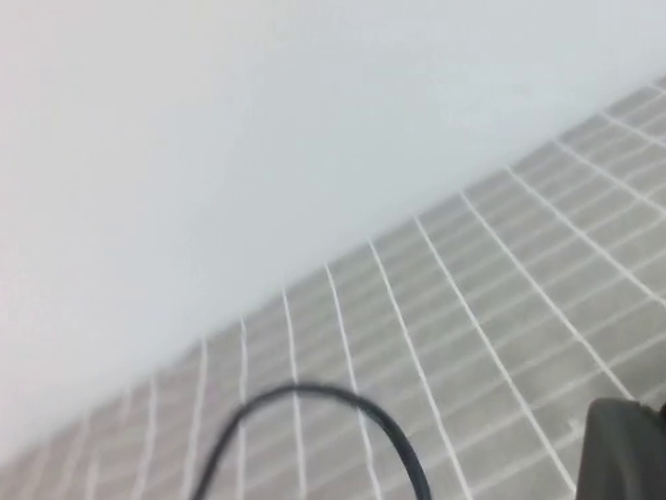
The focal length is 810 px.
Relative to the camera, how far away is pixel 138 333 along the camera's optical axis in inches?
30.61

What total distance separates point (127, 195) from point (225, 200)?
0.085m

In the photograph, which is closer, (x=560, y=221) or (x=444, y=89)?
(x=560, y=221)

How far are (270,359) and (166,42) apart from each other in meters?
0.274

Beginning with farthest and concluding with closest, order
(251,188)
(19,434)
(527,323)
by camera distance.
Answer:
1. (19,434)
2. (251,188)
3. (527,323)

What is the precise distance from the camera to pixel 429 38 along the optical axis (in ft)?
2.298

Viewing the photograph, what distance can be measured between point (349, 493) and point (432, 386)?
0.302 ft

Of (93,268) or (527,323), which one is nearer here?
(527,323)

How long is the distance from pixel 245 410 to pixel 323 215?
0.209 meters

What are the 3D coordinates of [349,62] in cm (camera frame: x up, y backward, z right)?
(15.8, -69.4, 1.4)

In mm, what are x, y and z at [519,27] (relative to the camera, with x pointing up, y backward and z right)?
(191, -712, 160)

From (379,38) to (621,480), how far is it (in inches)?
24.82

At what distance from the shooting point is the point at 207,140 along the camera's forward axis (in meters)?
0.698

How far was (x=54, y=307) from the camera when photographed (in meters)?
0.744

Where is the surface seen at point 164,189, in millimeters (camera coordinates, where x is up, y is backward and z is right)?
(52, -711, -147)

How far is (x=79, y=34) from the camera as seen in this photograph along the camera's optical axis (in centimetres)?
63.6

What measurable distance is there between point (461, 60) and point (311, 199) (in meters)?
0.179

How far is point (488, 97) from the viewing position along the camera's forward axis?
2.416ft

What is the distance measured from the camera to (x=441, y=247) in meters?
0.699

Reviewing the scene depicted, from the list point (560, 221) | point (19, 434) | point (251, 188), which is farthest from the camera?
point (19, 434)

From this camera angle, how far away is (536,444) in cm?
42.6

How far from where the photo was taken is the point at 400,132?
0.736 m
